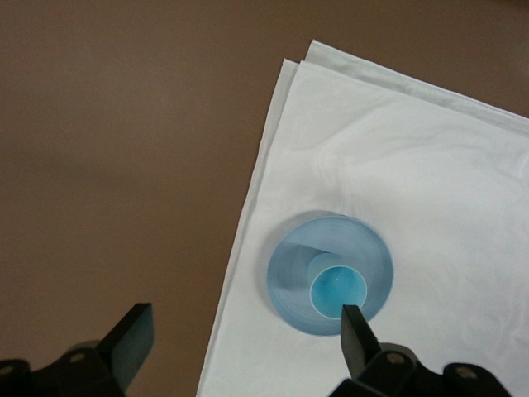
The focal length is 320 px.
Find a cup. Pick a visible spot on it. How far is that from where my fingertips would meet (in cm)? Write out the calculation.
Where the fingertips would meet: at (247, 323), depth ~ 16.4 cm
Cup: at (337, 292), depth ~ 47.0 cm
Ahead = object depth - fingertip depth = 47.0 - 16.4 = 30.6 cm
Right of the fingertips ~ 11.4 cm
Down from the fingertips ~ 7.0 cm
Total distance = sqrt(ahead**2 + right**2 + down**2) = sqrt(30.6**2 + 11.4**2 + 7.0**2) = 33.4 cm
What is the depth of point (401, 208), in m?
0.495
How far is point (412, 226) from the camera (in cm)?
50.0
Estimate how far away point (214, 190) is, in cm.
48.0
